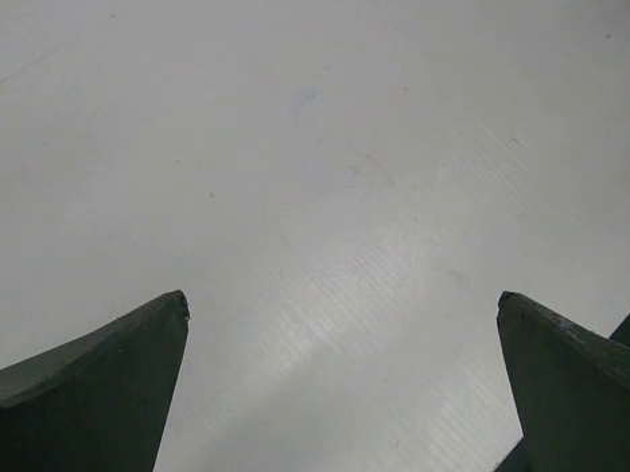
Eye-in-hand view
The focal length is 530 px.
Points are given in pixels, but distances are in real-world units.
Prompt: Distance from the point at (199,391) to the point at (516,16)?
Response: 411 mm

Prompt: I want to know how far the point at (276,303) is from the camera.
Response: 379 mm

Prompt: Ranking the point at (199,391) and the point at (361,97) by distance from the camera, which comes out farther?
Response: the point at (361,97)

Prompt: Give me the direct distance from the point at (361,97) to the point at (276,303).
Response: 178 mm

